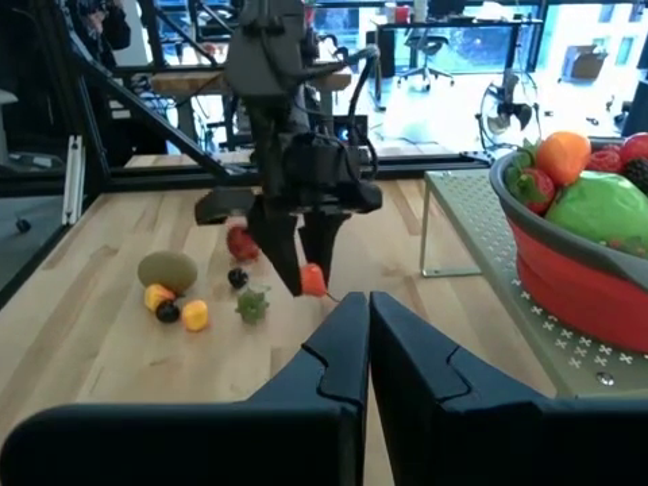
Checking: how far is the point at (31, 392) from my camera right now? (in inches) 16.2 inches
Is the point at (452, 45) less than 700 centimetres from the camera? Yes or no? Yes
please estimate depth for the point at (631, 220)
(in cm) 24.6 centimetres
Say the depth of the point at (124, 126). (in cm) 87.6 centimetres
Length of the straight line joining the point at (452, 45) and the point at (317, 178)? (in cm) 358.2 centimetres
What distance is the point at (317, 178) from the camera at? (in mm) 370 millimetres
